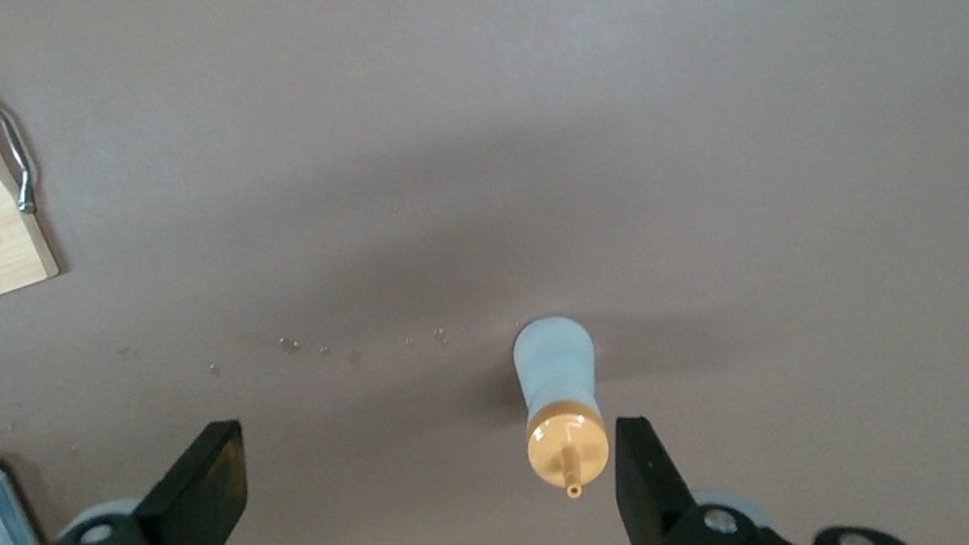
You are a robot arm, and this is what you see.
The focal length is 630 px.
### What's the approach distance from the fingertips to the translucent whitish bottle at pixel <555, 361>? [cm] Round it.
30 centimeters

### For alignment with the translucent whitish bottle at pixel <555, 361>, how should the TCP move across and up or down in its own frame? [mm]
75 millimeters right / 101 millimeters down

